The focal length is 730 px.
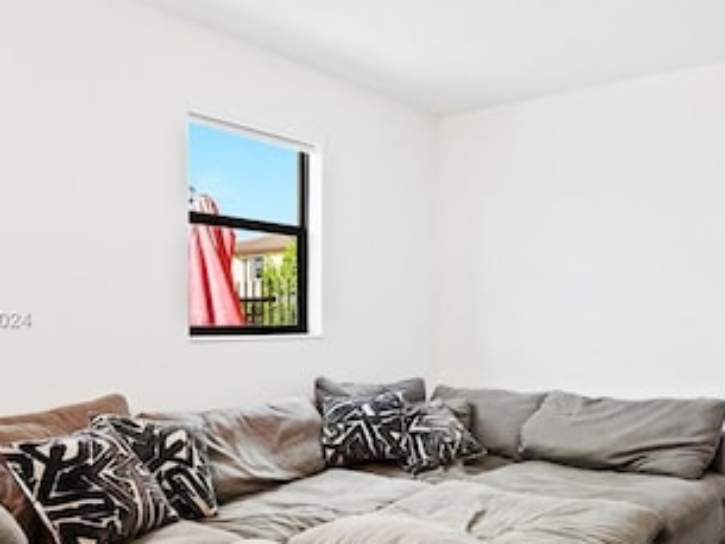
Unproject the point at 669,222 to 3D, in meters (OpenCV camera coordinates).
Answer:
(1.70, -0.28, 3.84)

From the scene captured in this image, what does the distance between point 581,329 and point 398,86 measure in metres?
1.80

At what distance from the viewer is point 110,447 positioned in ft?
8.29

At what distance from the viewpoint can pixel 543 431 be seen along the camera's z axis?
3.56 meters

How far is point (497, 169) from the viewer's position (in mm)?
4653

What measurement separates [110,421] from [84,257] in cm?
76

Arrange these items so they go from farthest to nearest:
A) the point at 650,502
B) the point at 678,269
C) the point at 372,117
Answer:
1. the point at 372,117
2. the point at 678,269
3. the point at 650,502

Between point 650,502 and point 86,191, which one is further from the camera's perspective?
point 86,191

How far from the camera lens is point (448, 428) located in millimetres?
3547

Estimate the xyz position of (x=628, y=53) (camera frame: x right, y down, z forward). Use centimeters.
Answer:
(137, -112, 364)

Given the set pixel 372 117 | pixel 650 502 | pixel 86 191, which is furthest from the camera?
pixel 372 117

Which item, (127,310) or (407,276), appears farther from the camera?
(407,276)

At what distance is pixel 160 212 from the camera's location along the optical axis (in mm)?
3456

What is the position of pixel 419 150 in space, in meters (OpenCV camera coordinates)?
(0.40, -0.79, 4.87)

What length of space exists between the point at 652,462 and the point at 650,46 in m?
2.04

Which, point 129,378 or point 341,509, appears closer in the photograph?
point 341,509

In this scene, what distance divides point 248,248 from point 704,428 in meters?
2.48

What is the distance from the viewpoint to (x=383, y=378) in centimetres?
448

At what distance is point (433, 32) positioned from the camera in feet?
11.6

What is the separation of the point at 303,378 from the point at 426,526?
1735 millimetres

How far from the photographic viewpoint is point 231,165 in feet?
13.0

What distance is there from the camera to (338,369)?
4.22 metres

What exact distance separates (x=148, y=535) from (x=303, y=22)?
2310mm
